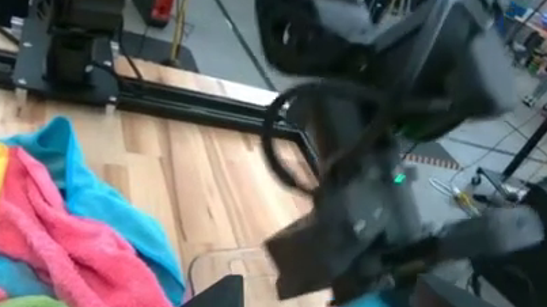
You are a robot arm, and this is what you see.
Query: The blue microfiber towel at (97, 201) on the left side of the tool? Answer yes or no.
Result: Yes.
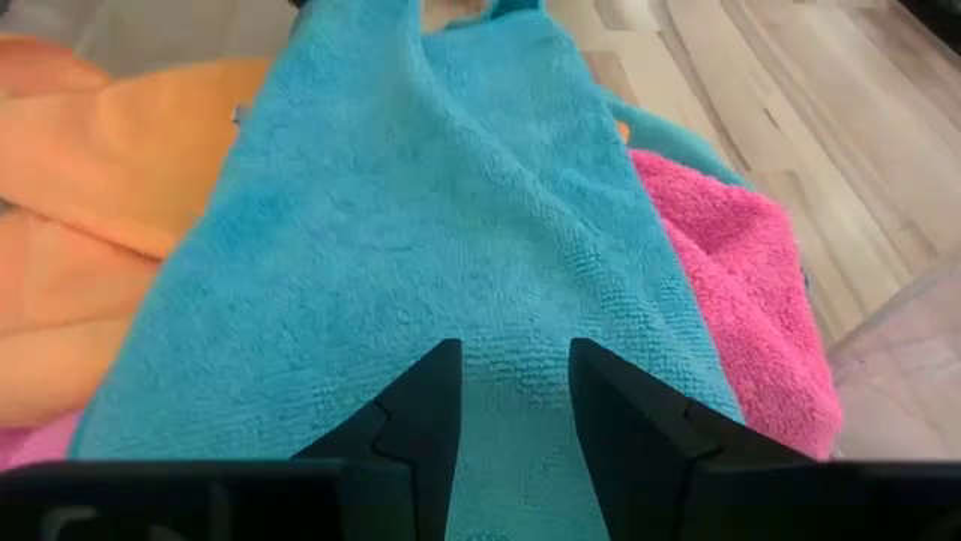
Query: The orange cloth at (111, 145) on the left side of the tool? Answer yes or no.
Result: Yes.
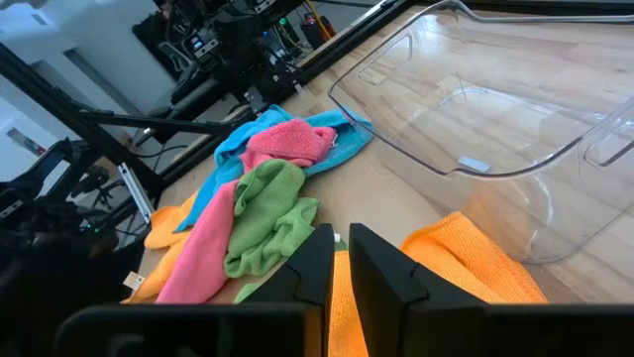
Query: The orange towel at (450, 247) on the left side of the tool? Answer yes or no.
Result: No.
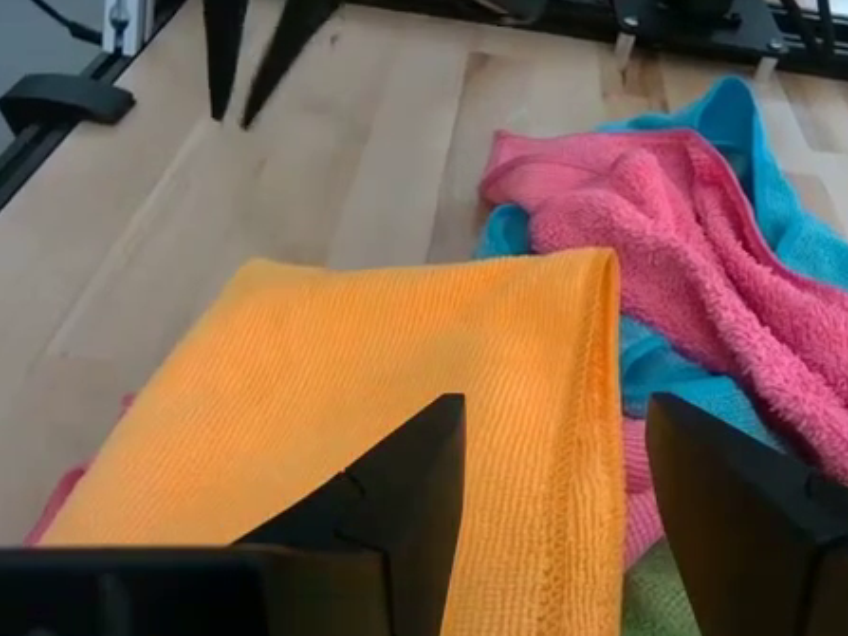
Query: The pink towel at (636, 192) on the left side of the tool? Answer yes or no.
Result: No.
